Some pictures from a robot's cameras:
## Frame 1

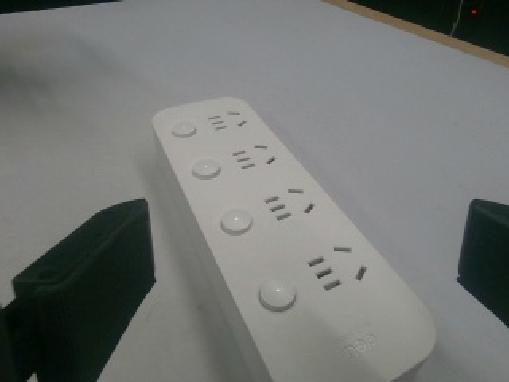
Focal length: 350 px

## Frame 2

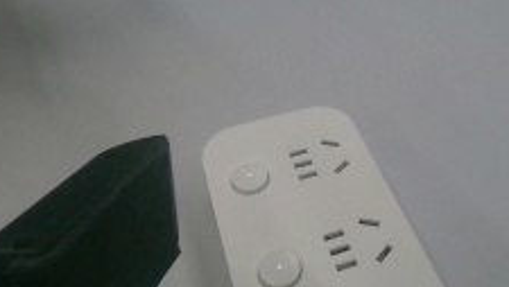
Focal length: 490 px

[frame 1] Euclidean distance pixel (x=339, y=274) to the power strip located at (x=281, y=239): 30 mm
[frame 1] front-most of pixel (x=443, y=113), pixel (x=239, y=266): Pixel (x=239, y=266)
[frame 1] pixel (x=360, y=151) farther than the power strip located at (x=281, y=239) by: 103 mm
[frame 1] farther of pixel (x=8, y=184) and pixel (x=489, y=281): Pixel (x=8, y=184)
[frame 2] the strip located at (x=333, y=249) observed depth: 176 mm
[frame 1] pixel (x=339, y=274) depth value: 145 mm
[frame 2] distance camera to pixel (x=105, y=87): 296 mm
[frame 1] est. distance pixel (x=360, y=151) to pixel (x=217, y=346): 175 mm
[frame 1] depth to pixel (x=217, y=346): 154 mm
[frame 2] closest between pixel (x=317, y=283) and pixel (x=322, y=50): Pixel (x=317, y=283)
